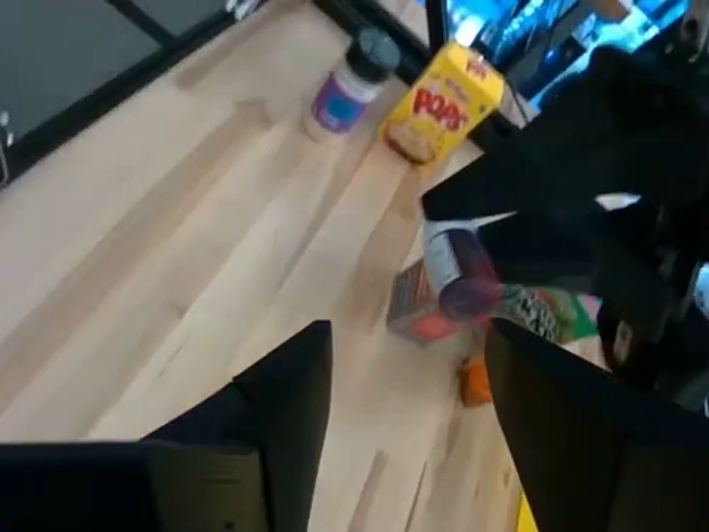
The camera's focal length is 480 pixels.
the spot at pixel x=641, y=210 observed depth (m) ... 0.171
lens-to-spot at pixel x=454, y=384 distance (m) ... 0.434
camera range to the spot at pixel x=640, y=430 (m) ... 0.059
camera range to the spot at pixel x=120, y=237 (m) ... 0.343
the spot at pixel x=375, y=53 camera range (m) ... 0.401
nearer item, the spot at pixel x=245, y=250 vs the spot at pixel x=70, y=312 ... spot at pixel x=70, y=312
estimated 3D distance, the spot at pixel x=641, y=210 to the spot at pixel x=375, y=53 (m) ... 0.292
